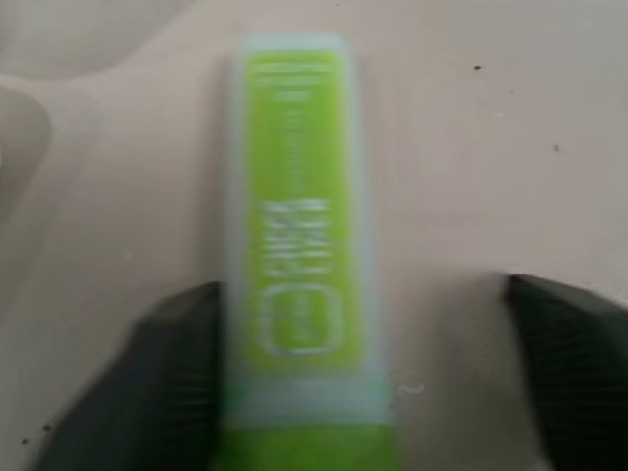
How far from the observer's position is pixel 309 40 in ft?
0.37

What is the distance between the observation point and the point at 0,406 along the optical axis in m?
0.09

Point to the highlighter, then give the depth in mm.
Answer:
(297, 311), 86 mm

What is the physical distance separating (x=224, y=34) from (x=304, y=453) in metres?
0.09

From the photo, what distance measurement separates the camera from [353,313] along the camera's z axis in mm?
86

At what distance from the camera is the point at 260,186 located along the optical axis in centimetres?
9.6

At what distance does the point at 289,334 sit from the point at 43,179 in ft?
0.20

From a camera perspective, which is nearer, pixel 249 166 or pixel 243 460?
pixel 243 460

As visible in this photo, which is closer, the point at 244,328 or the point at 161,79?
the point at 244,328

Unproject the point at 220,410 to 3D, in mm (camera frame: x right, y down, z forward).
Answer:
(-13, 25, 81)

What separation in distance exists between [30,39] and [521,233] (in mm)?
113

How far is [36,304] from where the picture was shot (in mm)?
98

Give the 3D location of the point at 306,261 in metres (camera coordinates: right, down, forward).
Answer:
(-0.001, 0.004, 0.090)

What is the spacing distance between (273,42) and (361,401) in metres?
0.07

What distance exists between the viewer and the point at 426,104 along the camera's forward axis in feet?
0.39

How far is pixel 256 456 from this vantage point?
0.250 feet

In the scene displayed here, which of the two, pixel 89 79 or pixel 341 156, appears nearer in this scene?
pixel 341 156

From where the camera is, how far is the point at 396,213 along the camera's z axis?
4.17 inches
